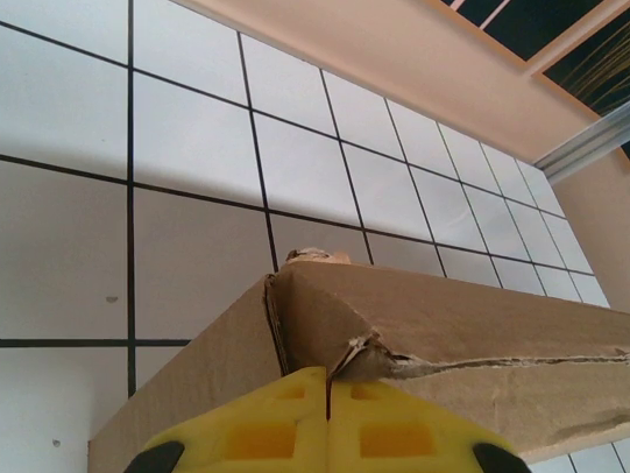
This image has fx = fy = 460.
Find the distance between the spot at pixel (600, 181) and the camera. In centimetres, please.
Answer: approx. 77.9 cm
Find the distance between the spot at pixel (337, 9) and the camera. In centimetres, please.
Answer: approx. 47.4 cm
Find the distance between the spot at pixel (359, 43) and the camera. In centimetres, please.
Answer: approx. 51.7 cm
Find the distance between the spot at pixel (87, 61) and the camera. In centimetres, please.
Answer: approx. 30.7 cm
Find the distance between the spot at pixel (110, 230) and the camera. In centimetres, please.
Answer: approx. 26.1 cm
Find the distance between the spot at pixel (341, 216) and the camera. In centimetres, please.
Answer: approx. 39.5 cm
